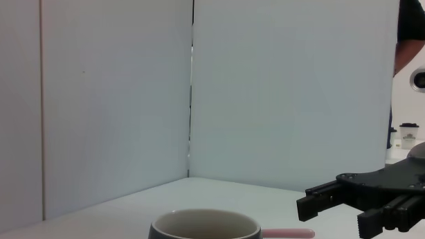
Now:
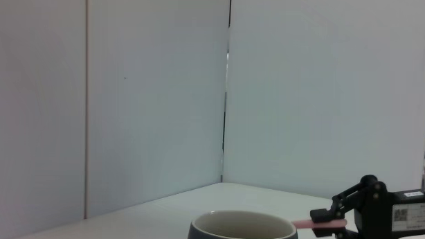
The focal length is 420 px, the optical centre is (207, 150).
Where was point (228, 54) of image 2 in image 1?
[192, 47]
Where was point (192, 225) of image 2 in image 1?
[152, 227]
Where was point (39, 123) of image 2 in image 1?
out of view
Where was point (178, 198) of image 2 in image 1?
[142, 195]
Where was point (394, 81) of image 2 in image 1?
[355, 74]
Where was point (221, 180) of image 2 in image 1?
[187, 175]
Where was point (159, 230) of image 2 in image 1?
[122, 229]
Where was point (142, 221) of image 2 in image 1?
[105, 220]
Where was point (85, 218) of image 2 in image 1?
[43, 220]
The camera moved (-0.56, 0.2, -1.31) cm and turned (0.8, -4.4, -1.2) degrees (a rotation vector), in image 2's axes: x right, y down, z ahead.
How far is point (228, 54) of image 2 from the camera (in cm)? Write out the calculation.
Same point in image 1: (192, 47)
Lens distortion: small
Without the rotation = (192, 47) rotated by (-0.8, 4.4, 1.2) degrees = (226, 53)
Shift in x = 226 − 228 = -2 px, too small to triangulate
Depth ≈ 95.3 cm
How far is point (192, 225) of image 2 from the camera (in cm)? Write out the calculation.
Same point in image 1: (152, 227)
Lens distortion: small
Without the rotation = (152, 227) rotated by (-0.8, 4.4, 1.2) degrees = (183, 232)
Shift in x = 183 − 192 = -9 px, too small to triangulate
Depth ≈ 30.6 cm
